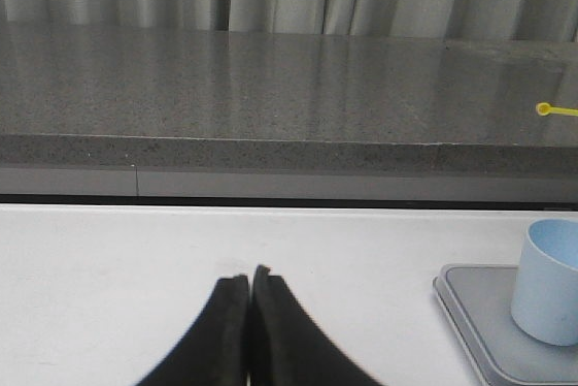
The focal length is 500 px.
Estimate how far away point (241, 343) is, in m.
0.094
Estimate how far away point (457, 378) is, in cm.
43.0
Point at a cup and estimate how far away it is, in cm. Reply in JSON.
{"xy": [544, 302], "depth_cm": 40.1}
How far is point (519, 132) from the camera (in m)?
0.658
